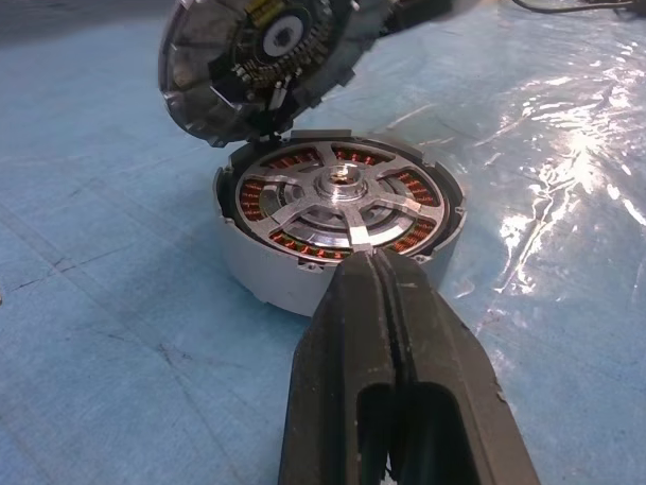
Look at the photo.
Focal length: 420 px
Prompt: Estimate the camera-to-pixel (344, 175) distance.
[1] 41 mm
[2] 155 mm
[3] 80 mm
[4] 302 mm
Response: 2

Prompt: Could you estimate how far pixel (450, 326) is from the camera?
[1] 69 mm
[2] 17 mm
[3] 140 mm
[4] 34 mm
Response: 1

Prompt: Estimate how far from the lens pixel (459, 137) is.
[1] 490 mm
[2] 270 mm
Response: 2

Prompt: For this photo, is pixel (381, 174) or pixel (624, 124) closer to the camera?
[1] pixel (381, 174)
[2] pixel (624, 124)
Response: 1

